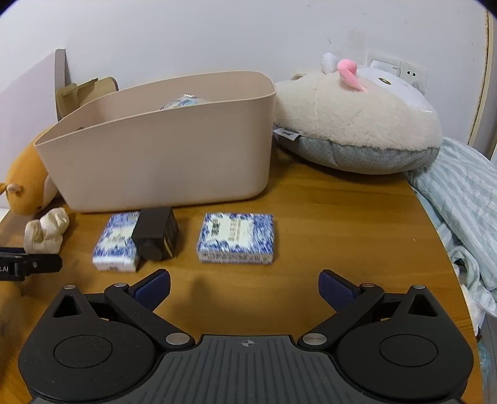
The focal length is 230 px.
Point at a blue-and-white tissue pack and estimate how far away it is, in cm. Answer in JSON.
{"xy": [230, 237], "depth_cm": 19.4}
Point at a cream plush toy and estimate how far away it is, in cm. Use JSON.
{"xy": [361, 119], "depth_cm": 21.0}
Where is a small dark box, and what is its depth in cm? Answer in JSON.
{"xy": [154, 236], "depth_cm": 18.7}
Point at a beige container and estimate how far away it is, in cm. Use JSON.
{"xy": [133, 154], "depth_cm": 19.4}
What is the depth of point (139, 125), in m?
0.172
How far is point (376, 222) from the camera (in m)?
0.231
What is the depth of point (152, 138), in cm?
18.5
